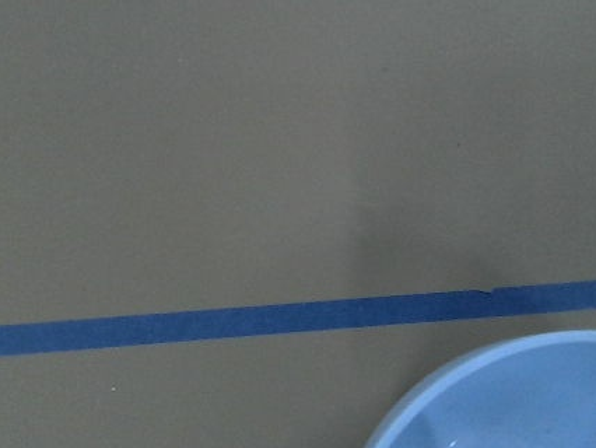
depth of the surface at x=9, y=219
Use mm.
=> 213 mm
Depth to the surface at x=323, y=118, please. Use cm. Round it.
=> 22 cm
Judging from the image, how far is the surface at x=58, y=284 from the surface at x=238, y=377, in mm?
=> 67 mm
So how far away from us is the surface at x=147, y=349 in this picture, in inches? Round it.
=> 9 in
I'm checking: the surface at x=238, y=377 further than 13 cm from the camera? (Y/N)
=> Y
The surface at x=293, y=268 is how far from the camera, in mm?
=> 219 mm
